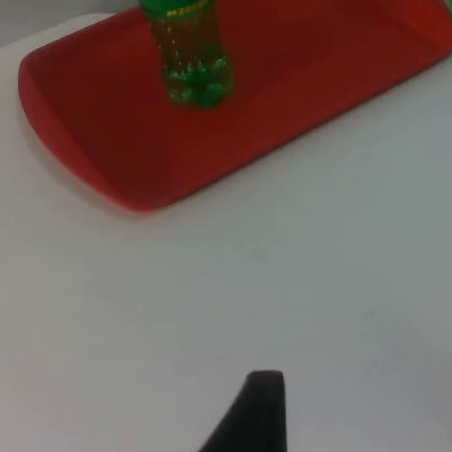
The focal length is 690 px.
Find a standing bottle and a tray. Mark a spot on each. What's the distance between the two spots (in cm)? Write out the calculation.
Standing bottle: pixel (180, 24), depth ≈ 54.2 cm
Tray: pixel (310, 58), depth ≈ 64.6 cm
Gap across the image ≈ 10.2 cm
Depth gap = 64.6 − 54.2 = 10.4 cm
Straight-line distance = √(gap across the image² + depth gap²) = √(10.2² + 10.4²) = 14.6 cm
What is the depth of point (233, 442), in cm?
9.0
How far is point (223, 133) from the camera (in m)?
0.588
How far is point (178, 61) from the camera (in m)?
0.576
